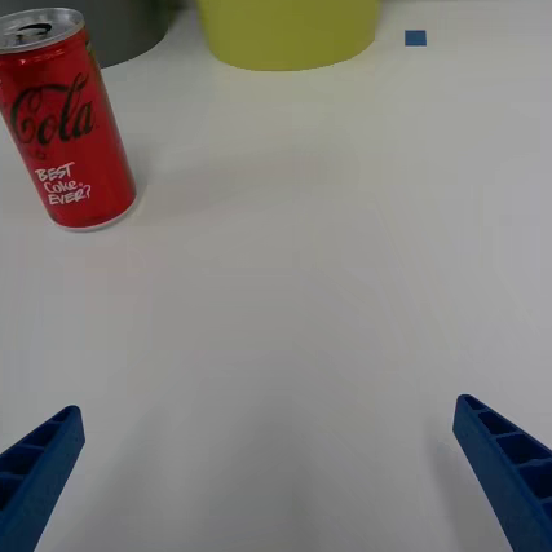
real length of the red can at (48, 84): 10.9 centimetres
the red can at (48, 84) width across: 4.8 centimetres
depth of the red can at (48, 84): 22.3 centimetres
